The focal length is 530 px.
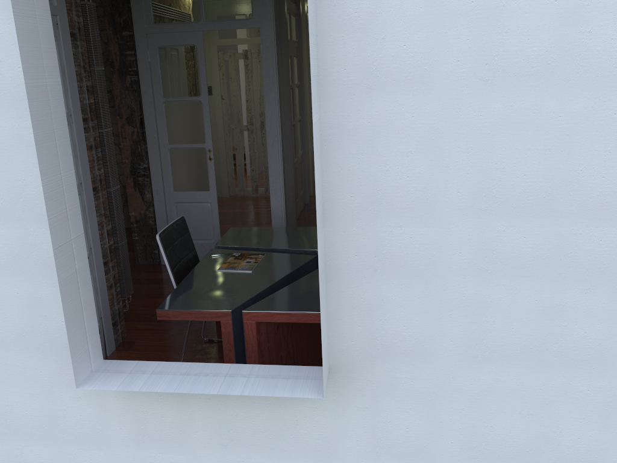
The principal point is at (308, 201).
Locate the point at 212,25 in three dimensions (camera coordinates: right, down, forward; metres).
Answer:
(-0.84, -1.54, 4.64)

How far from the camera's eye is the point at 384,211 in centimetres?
192

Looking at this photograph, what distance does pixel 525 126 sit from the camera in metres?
1.78

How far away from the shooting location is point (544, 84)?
1.74 metres

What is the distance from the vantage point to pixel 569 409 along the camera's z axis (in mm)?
2014

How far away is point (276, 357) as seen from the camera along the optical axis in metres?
2.86

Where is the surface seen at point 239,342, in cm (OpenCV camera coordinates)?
(-36, 73, 277)

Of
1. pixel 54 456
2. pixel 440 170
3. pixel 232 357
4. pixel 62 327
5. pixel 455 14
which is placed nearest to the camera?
pixel 455 14

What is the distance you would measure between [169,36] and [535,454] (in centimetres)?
418

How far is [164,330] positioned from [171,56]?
241cm

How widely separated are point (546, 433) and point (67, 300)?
6.18 feet

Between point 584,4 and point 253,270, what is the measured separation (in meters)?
2.21

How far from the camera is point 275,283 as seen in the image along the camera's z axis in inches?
119

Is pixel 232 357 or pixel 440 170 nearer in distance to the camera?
pixel 440 170

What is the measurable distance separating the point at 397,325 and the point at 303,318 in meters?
0.73

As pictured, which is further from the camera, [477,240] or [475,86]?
[477,240]

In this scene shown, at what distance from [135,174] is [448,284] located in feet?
12.7

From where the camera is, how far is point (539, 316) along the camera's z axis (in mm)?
1941

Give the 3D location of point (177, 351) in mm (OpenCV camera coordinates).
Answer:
(-891, 1015, 3626)

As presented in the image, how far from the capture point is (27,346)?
226 centimetres

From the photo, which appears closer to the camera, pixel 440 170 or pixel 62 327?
pixel 440 170

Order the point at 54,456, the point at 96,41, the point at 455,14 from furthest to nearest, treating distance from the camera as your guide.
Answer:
the point at 96,41, the point at 54,456, the point at 455,14

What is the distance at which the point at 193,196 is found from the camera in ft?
16.6
